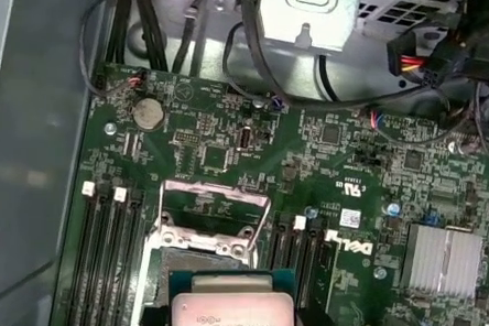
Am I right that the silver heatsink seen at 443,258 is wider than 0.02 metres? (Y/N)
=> Y
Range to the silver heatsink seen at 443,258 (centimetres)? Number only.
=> 28.2
